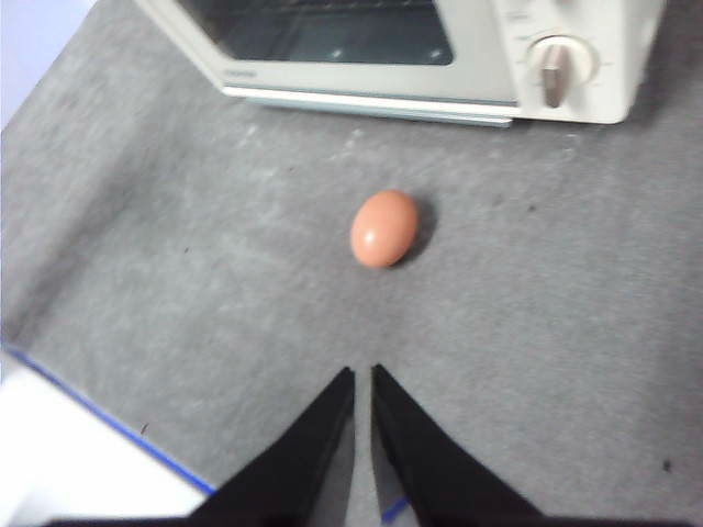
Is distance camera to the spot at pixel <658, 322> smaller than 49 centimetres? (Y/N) Y
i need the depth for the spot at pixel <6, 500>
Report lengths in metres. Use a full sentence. From where the picture was taken, the spot at pixel <6, 500> is about 0.414 metres away.
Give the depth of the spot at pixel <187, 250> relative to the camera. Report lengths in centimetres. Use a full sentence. The spot at pixel <187, 250> is at a depth of 45.3 centimetres.
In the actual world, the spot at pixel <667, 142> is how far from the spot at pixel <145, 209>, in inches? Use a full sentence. A straight line from the spot at pixel <667, 142> to the spot at pixel <145, 209> would be 17.9 inches long.
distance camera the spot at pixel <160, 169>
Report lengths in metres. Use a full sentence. From the lens, the spot at pixel <160, 169> is about 0.524 metres away.
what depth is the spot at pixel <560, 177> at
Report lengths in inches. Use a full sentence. The distance between the lens and the spot at pixel <560, 177> is 13.1 inches.
